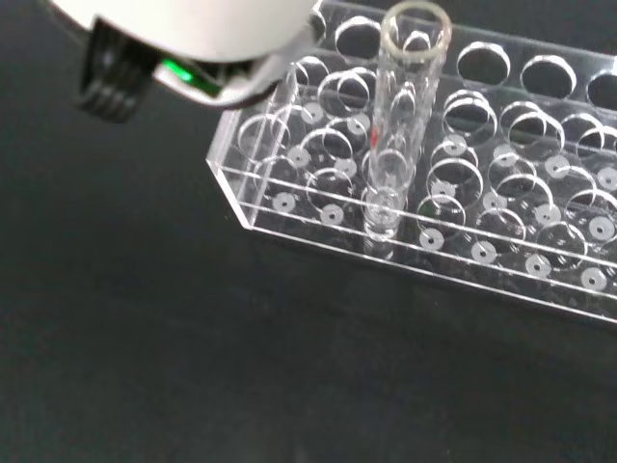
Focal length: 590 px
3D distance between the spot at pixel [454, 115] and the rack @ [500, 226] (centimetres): 6.0
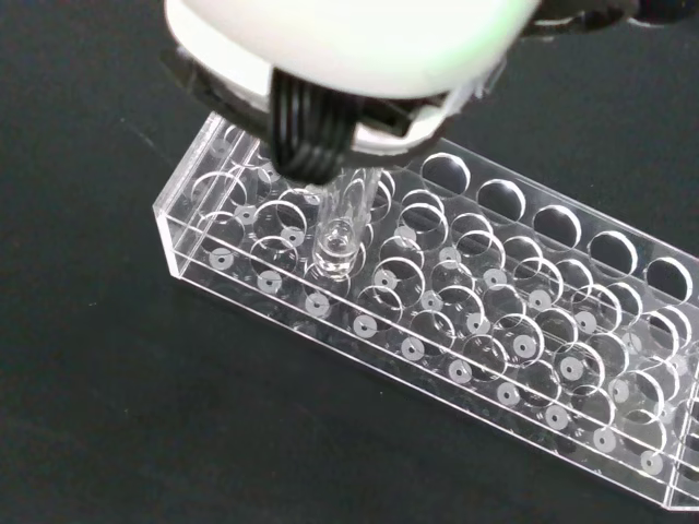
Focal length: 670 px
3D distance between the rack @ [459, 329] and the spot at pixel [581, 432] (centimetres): 7.1
